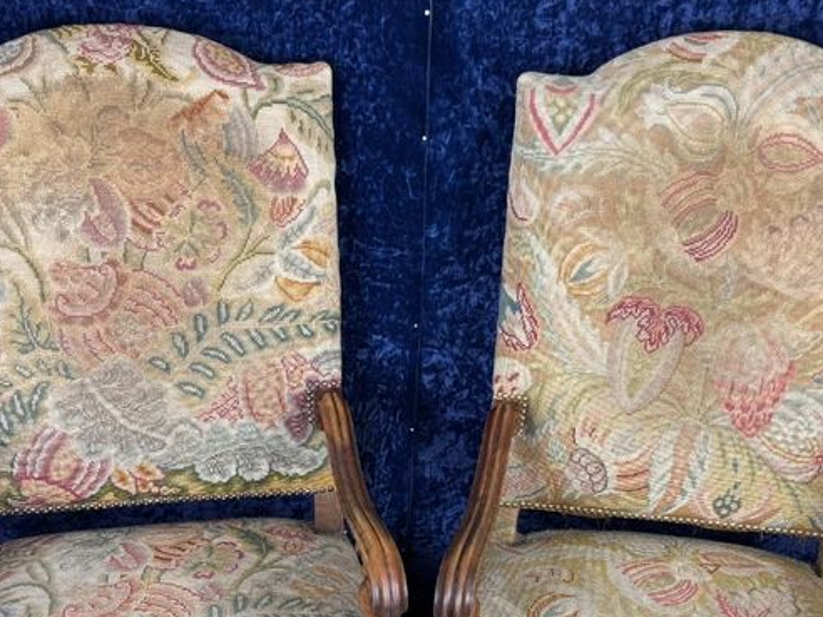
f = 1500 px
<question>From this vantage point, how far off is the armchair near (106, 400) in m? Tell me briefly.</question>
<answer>About 1.87 metres from the camera.</answer>
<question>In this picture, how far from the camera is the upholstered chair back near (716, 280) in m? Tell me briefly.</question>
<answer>It's 1.82 metres away.</answer>
